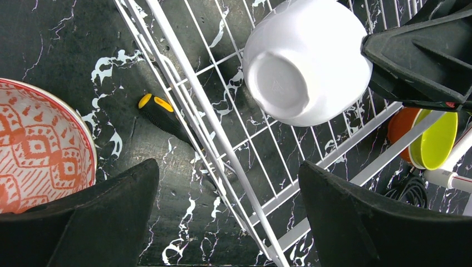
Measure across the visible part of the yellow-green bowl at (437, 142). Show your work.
Real span ≈ 10.6 cm
Edges: (387, 135), (453, 142)
Span in pixels = sqrt((453 - 387)^2 + (142 - 135)^2) = 66 px
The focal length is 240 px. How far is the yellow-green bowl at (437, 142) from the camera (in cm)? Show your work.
Distance from the camera = focal length * real span / span in pixels = 240 * 10.6 / 66 = 38.5 cm
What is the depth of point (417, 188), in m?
0.478
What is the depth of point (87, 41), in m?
0.220
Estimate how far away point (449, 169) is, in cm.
47.2
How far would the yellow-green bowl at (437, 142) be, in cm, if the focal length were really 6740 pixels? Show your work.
Distance from the camera = focal length * real span / span in pixels = 6740 * 10.6 / 66 = 1082.5 cm
